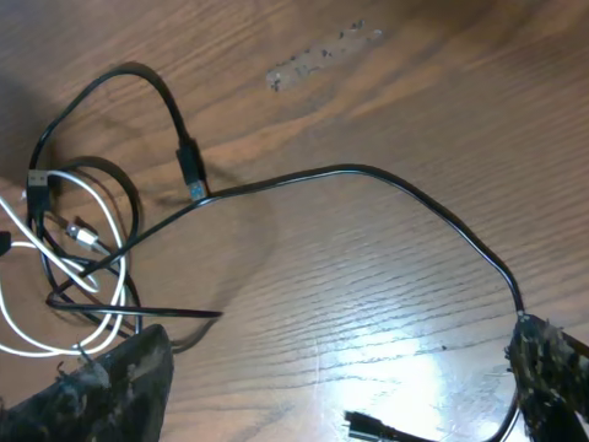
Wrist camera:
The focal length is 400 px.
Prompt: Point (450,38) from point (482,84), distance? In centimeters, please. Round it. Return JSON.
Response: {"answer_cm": 3}

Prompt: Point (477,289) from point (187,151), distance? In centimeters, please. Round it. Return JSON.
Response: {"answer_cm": 22}

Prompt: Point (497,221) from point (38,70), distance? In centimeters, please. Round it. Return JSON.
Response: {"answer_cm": 37}

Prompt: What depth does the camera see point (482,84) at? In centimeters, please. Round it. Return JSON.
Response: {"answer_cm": 23}

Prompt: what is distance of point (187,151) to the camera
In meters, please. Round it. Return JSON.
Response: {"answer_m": 0.30}

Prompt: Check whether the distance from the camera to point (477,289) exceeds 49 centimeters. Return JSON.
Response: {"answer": false}

